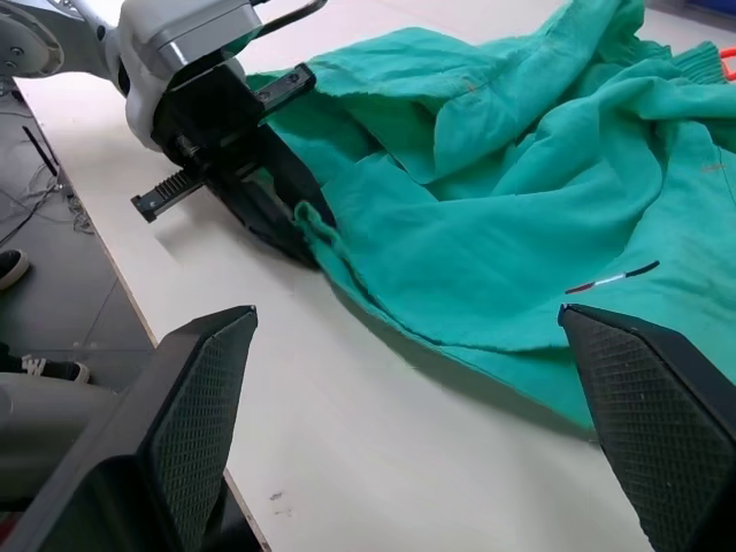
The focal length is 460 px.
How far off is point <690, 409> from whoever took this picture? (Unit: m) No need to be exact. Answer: It's roughly 0.06 metres from the lens.
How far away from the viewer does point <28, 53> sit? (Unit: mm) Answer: I'd estimate 259 millimetres.
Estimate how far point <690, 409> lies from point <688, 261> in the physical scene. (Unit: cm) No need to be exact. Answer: It's about 16 centimetres.
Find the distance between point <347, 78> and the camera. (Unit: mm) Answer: About 272 millimetres from the camera.
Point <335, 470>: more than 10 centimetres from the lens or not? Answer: Yes.
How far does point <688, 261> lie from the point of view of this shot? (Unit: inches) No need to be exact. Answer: It's 8 inches away.
